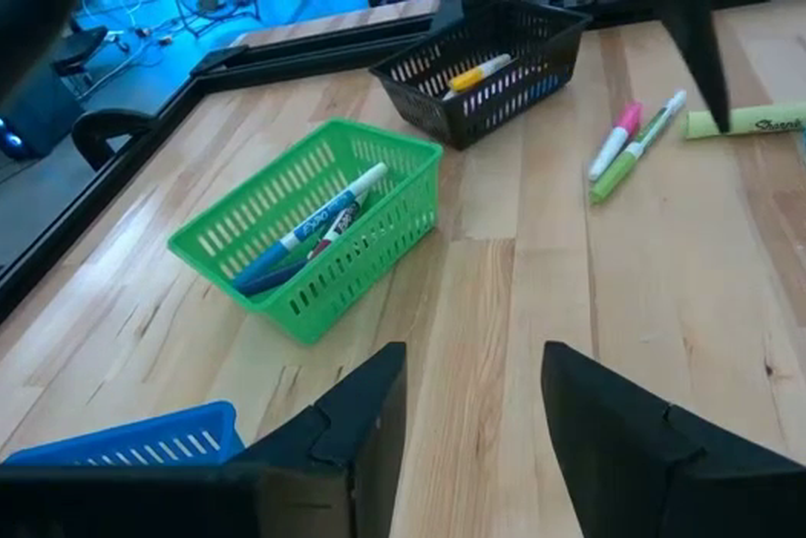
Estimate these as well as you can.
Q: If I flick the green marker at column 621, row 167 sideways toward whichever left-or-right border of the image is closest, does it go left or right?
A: right
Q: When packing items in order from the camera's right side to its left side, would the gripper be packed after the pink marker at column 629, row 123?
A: yes
